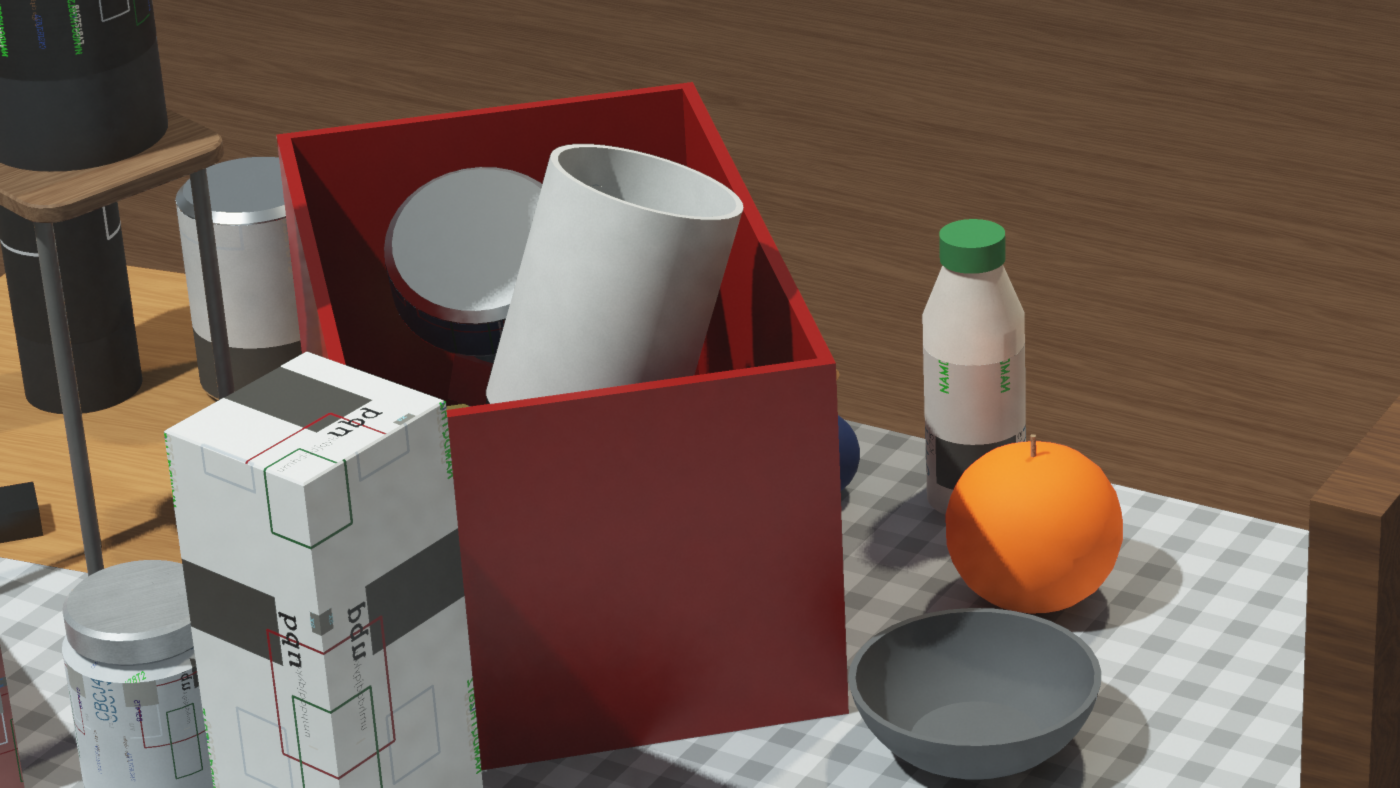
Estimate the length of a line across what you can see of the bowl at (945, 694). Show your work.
Real size ≈ 10.2 cm
Edges: (852, 694), (1097, 694)
Size in the image = 1097 - 852 = 245 px
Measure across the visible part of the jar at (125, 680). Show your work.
Real size ≈ 5.3 cm
Edges: (68, 689), (196, 671)
Size in the image = √((196 - 68)² + (689 - 671)²) = 129 px
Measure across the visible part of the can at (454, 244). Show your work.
Real size ≈ 8.3 cm
Edges: (428, 342), (475, 168)
Size in the image = √((475 - 428)² + (342 - 168)²) = 180 px
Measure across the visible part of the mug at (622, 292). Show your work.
Real size ≈ 8.2 cm
Edges: (521, 265), (710, 317)
Size in the image = √((710 - 521)² + (317 - 265)²) = 196 px
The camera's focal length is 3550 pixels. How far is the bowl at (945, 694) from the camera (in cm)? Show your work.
Depth = focal length · real size / size in the image = 3550 · 10.2 / 245 = 147.8 cm
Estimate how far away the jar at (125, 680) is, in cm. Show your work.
Depth = focal length · real size / size in the image = 3550 · 5.3 / 129 = 145.9 cm
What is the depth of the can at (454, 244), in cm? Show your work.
Depth = focal length · real size / size in the image = 3550 · 8.3 / 180 = 163.7 cm
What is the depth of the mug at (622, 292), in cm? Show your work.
Depth = focal length · real size / size in the image = 3550 · 8.2 / 196 = 148.5 cm
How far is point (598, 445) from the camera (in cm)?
143.5
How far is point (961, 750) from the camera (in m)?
1.43
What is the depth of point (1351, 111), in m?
3.61
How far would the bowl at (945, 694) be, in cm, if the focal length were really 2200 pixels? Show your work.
Depth = focal length · real size / size in the image = 2200 · 10.2 / 245 = 91.6 cm
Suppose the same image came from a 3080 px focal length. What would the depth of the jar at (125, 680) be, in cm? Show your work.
Depth = focal length · real size / size in the image = 3080 · 5.3 / 129 = 126.5 cm
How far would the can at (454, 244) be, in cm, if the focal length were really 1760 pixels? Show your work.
Depth = focal length · real size / size in the image = 1760 · 8.3 / 180 = 81.2 cm
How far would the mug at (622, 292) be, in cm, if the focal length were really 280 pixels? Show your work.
Depth = focal length · real size / size in the image = 280 · 8.2 / 196 = 11.7 cm
